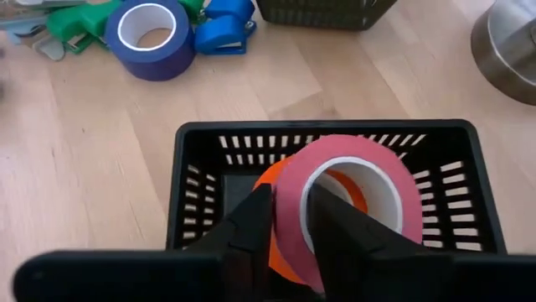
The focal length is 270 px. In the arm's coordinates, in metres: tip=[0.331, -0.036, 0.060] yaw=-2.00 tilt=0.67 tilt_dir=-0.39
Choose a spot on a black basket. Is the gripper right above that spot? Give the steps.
Black basket: pixel (193, 133)
Spot straight below the gripper: (293, 197)
Gap right in the image: about -0.049 m
Gap up in the image: about 0.036 m
Image right, in the arm's axes = (cos(yaw), sin(yaw)) = (cos(-2.00), sin(-2.00)) = (-0.416, -0.909)
Image up, in the arm's axes = (-sin(yaw), cos(yaw)) = (0.909, -0.416)
Move = gap right * image right + gap up * image up = -0.049 * (-0.416, -0.909) + 0.036 * (0.909, -0.416) = (0.053, 0.030) m
Target = tip + move = (0.331, -0.036) + (0.053, 0.030) = (0.384, -0.006) m
Distance to move = sqrt(0.053^2 + 0.030^2) = 0.061 m
Lined up (within 0.02 m)? 0.061 >= 0.02, so no
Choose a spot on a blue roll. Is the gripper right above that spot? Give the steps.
Blue roll: pixel (151, 38)
Spot straight below the gripper: (293, 197)
Gap right in the image: about -0.107 m
Gap up in the image: about 0.139 m
Image right, in the arm's axes = (cos(yaw), sin(yaw)) = (cos(-2.00), sin(-2.00)) = (-0.416, -0.909)
Image up, in the arm's axes = (-sin(yaw), cos(yaw)) = (0.909, -0.416)
Move = gap right * image right + gap up * image up = -0.107 * (-0.416, -0.909) + 0.139 * (0.909, -0.416) = (0.171, 0.039) m
Target = tip + move = (0.331, -0.036) + (0.171, 0.039) = (0.502, 0.003) m
Distance to move = sqrt(0.171^2 + 0.039^2) = 0.175 m
Lined up (within 0.02 m)? 0.175 >= 0.02, so no
